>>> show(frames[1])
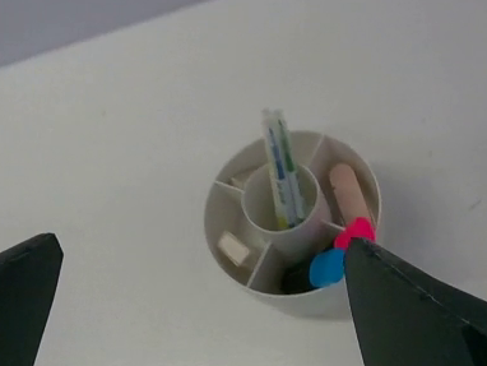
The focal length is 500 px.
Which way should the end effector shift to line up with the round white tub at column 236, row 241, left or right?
right

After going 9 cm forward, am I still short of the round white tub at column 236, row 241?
yes

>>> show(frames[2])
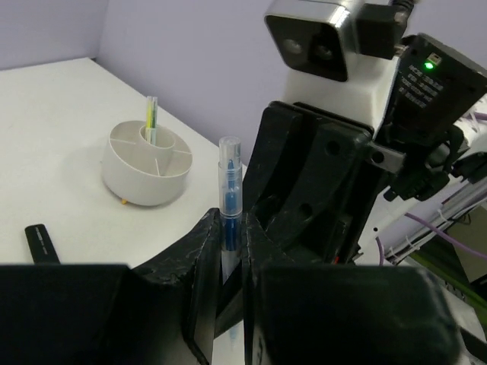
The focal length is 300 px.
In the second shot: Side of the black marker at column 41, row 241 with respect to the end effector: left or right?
left

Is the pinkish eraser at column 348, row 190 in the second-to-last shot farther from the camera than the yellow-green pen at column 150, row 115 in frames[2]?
no

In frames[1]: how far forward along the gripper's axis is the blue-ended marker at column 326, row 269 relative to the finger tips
10.9 cm

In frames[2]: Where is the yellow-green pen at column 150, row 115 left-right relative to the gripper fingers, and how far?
left: 15.3 cm

